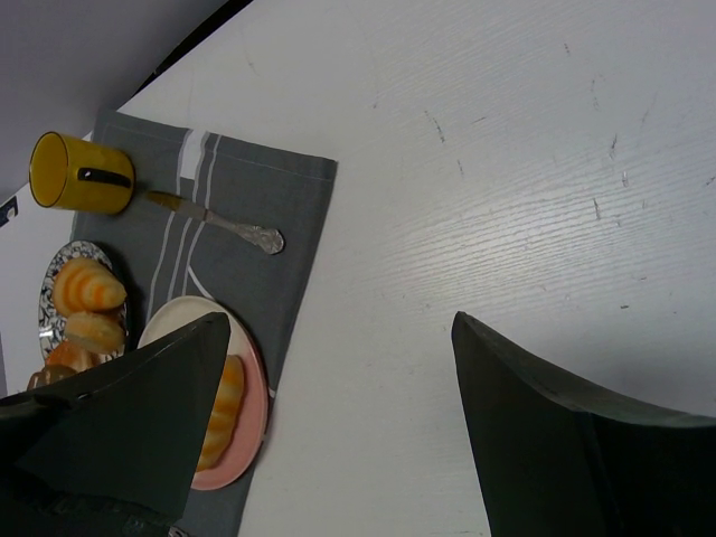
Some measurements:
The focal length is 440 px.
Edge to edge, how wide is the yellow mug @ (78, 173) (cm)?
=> 8 cm
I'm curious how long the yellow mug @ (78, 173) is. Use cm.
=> 12 cm
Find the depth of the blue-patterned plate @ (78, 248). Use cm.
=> 58 cm
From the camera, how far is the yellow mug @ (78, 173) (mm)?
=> 490 mm
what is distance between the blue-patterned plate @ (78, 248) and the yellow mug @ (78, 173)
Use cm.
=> 13 cm
